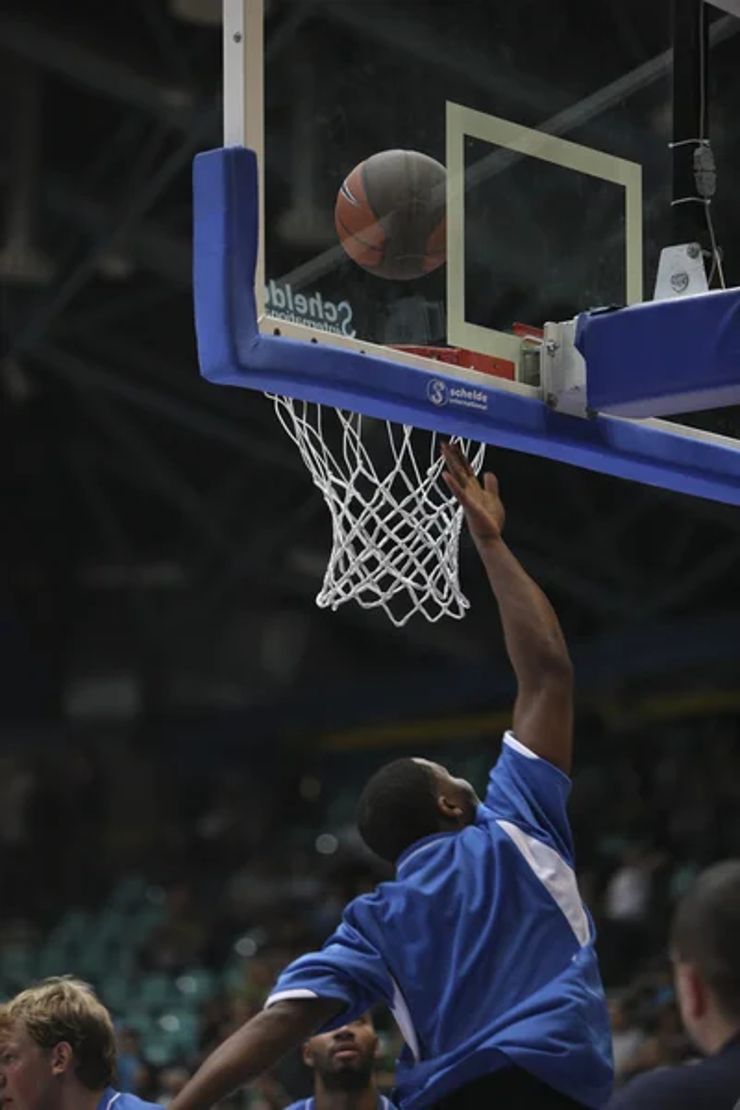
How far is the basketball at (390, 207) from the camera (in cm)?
857.0
